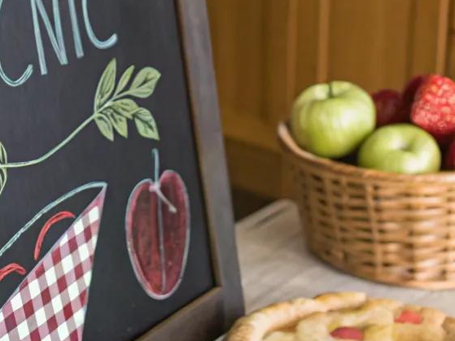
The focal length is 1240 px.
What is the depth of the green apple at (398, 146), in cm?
111.0
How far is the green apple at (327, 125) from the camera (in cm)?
114.9
